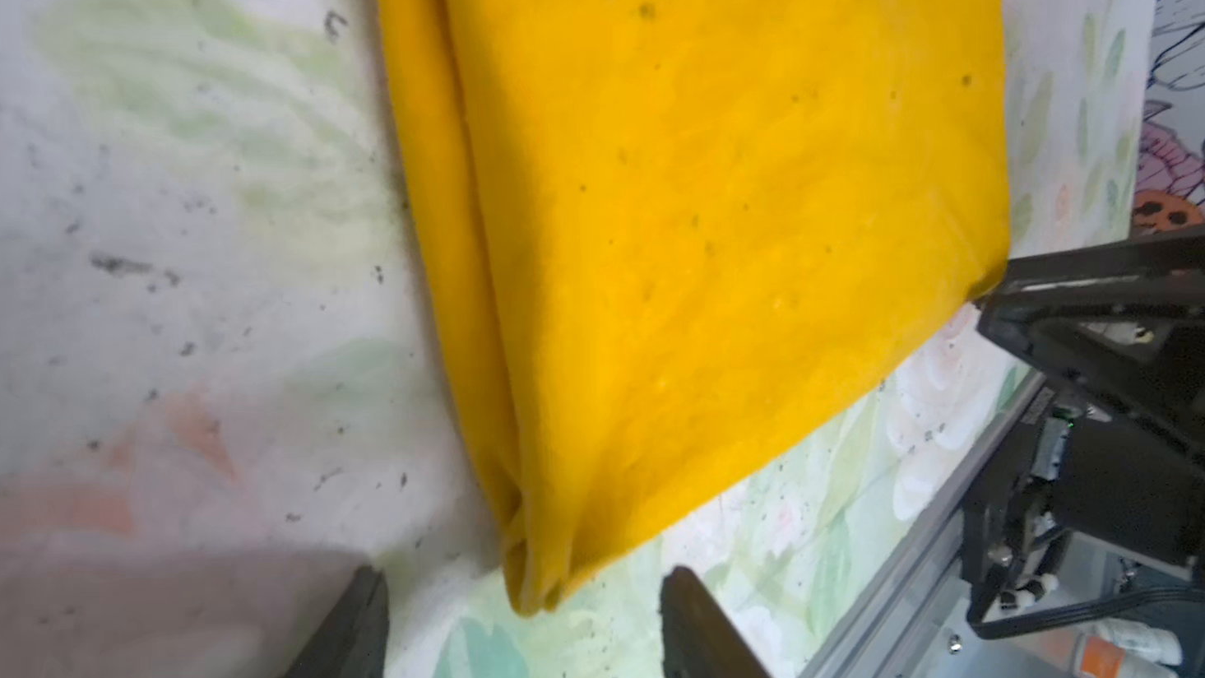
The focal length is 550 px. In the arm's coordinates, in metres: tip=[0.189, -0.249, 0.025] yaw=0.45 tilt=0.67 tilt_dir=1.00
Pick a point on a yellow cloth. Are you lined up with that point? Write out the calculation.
Yellow cloth: pixel (692, 21)
Spot straight below the gripper: (471, 556)
Offset right in the picture ≈ 0.042 m
Offset up in the picture ≈ 0.096 m
Picture right, in the arm's axes = (cos(yaw), sin(yaw)) = (cos(0.45), sin(0.45)) = (0.900, 0.435)
Picture up, in the arm's axes = (-sin(yaw), cos(yaw)) = (-0.435, 0.900)
Move = offset right * picture right + offset up * picture up = 0.042 * (0.900, 0.435) + 0.096 * (-0.435, 0.900) = (-0.004, 0.105) m
Goal = tip + move = (0.189, -0.249) + (-0.004, 0.105) = (0.185, -0.144) m
Distance to move = sqrt((-0.004)^2 + 0.105^2) = 0.105 m
Lined up (within 0.02 m)? 0.105 >= 0.02, so no
